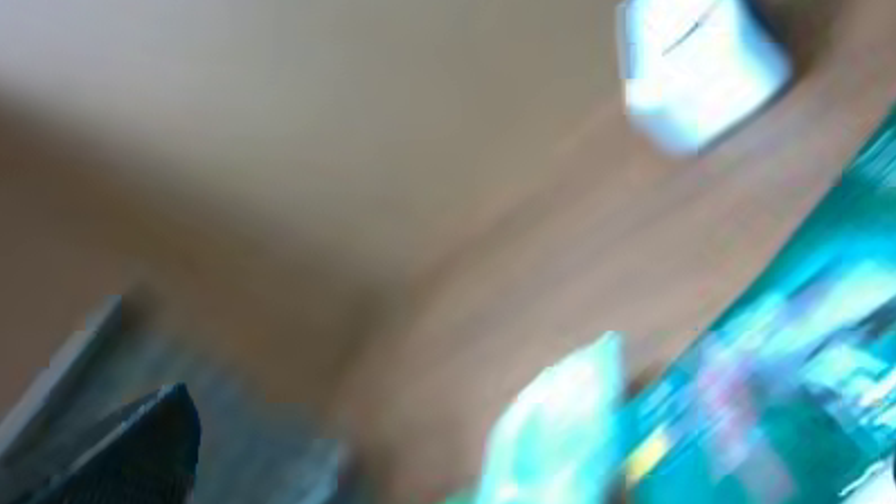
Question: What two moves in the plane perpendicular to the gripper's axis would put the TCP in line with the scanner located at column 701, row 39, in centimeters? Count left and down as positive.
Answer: [-9.5, 5.4]

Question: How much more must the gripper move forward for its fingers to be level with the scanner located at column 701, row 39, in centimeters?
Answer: 38.3

